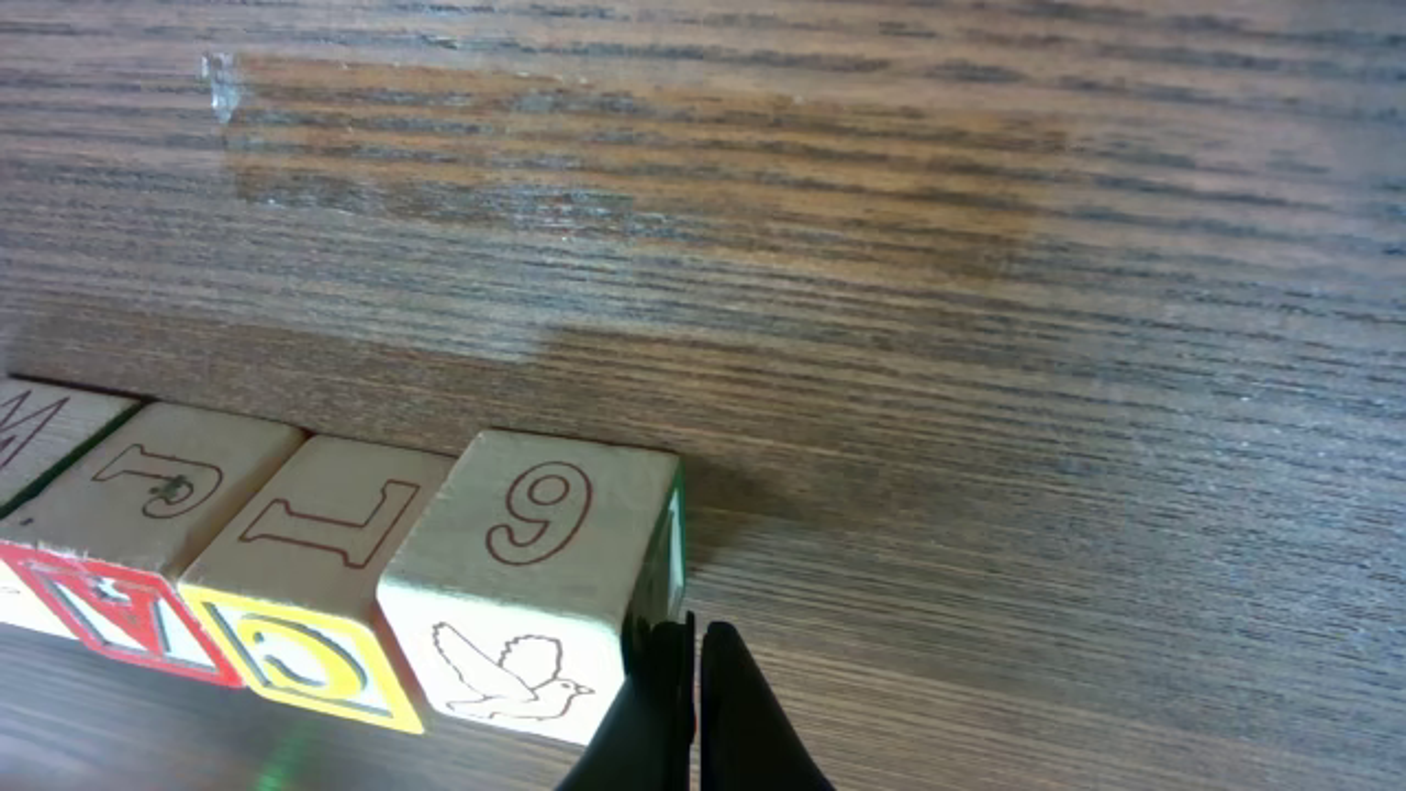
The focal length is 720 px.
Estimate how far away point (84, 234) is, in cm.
9.7
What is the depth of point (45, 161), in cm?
9.1
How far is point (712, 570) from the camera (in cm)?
11.3
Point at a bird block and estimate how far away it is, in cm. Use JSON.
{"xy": [534, 574], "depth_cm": 8.3}
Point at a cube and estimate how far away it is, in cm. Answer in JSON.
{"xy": [110, 535], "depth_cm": 9.6}
